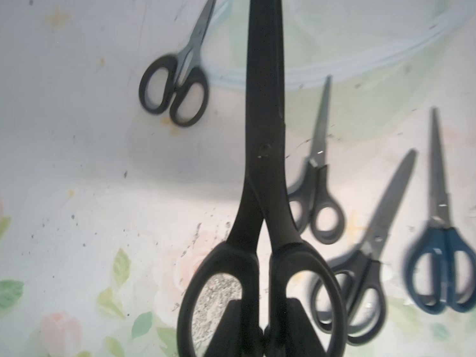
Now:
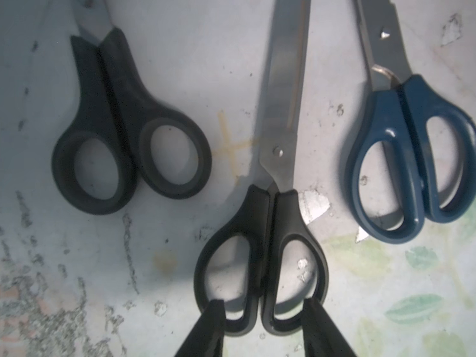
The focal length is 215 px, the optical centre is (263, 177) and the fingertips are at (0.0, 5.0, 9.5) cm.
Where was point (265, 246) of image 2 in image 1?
[356, 285]
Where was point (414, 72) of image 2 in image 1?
[454, 225]
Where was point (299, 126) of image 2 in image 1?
[391, 230]
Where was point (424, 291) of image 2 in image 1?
[438, 355]
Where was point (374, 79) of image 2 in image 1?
[432, 221]
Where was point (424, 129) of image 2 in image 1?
[454, 255]
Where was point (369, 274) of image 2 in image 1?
[406, 330]
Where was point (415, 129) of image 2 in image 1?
[450, 254]
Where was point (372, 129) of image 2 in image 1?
[428, 245]
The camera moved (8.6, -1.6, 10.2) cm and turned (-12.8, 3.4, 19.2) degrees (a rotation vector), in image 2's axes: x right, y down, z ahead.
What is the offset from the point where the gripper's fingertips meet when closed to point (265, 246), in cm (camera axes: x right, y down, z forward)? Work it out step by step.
Match in image 1: (356, 285)
Lens distortion: small
With the camera's turn undone = (356, 285) rotated by (12.8, -3.4, -19.2) degrees = (356, 199)
Parallax in x = 356 - 265 = 91 px
Pixels from centre = 356 - 263 = 93 px
Depth = (focal length · move right - pixels from centre · move ahead) / parallax = (215 · 8.6 - 93 · 10.2) / 91 = (1849 - 948.6) / 91 = 900.4 / 91 = 9.9 cm
Right of the camera ≈ 0.1 cm
Down from the camera ≈ 2.9 cm
Offset = (right, down, depth) - fingertips = (0.1, 2.9, 9.9) - (0.0, 5.0, 9.5) = (0.1, -2.1, 0.4) cm
If I closed now, would that point be between the fingertips? maybe
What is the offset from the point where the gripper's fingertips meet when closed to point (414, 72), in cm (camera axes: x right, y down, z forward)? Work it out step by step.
Match in image 1: (454, 225)
Lens distortion: small, but non-square pixels can throw off triangulation
Estimated depth ≈ 9.8 cm
Right of the camera ≈ 6.9 cm
Down from the camera ≈ -4.5 cm
Offset = (right, down, depth) - fingertips = (6.9, -4.5, 9.8) - (0.0, 5.0, 9.5) = (6.9, -9.5, 0.3) cm
If I closed now, would that point be between the fingertips? no
